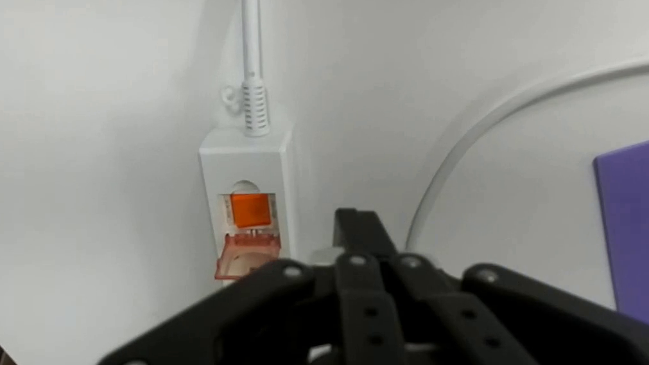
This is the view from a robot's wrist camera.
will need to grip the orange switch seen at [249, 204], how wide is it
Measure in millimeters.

21 mm

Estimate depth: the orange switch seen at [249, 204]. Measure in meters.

0.253 m

